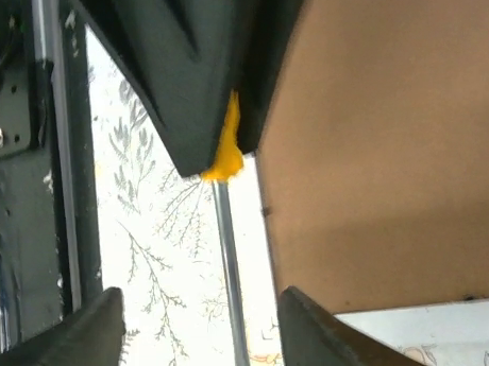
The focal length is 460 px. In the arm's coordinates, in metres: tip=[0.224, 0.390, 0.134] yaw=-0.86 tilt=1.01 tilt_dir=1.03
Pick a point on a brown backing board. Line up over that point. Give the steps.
Brown backing board: at (453, 155)
Spot straight below the gripper: (292, 284)
Error right in the picture ≈ 0.078 m
Error up in the picture ≈ 0.062 m
Picture right, in the arm's axes = (cos(yaw), sin(yaw)) = (cos(-0.86), sin(-0.86)) = (0.652, -0.758)
Picture up, in the arm's axes = (-sin(yaw), cos(yaw)) = (0.758, 0.652)
Move = error right · picture right + error up · picture up = 0.078 · (0.652, -0.758) + 0.062 · (0.758, 0.652) = (0.098, -0.019) m
Goal = tip + move = (0.224, 0.390) + (0.098, -0.019) = (0.322, 0.371) m
Distance to move = √(0.098² + (-0.019)²) = 0.100 m
Lined up before moving (within 0.02 m)? 0.100 ≥ 0.02, so no
